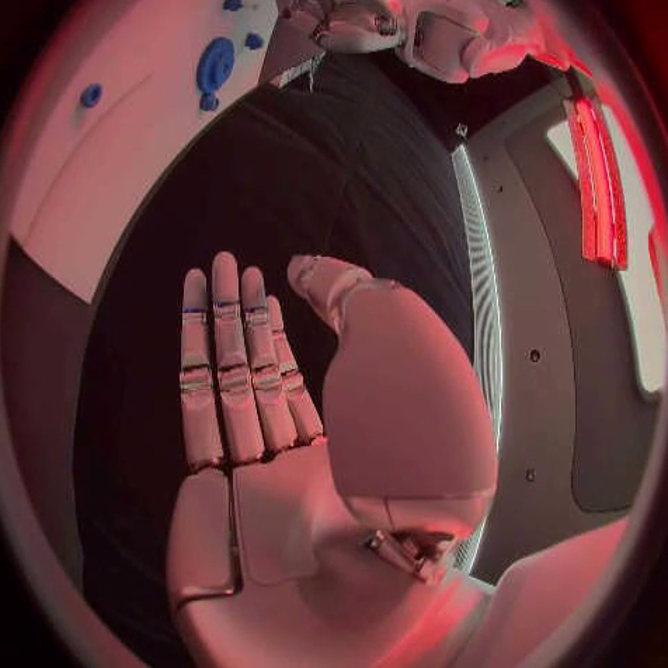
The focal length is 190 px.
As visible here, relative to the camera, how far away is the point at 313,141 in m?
0.776

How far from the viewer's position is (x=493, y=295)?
1122mm

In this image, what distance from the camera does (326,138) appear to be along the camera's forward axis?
31.88 inches

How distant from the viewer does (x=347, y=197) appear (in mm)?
828

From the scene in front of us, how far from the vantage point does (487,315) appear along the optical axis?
1.123 meters

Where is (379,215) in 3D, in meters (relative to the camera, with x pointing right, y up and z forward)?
(0.240, 0.495, 0.906)

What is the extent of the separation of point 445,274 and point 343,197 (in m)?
0.784

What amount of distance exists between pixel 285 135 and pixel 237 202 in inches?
16.02

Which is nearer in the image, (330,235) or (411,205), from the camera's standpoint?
(330,235)

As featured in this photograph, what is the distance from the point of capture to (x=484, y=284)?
1165mm

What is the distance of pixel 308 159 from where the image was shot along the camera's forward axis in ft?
2.476

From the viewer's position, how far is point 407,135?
45.64 inches

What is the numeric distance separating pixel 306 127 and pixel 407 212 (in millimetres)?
695

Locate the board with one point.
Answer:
(110, 167)

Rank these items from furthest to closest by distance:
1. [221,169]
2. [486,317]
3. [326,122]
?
[486,317] → [326,122] → [221,169]

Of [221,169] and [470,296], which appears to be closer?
[221,169]

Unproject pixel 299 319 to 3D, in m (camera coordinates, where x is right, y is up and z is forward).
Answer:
(-0.105, 0.036, 0.577)

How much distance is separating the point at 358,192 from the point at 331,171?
0.520 feet
